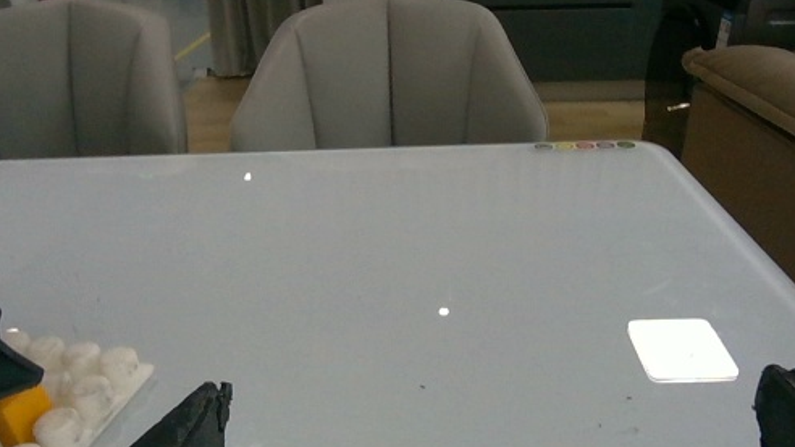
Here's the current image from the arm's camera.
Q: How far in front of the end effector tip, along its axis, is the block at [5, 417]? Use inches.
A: 8.1 in or so.
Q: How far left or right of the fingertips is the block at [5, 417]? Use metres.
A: Around 0.256 m to the left.
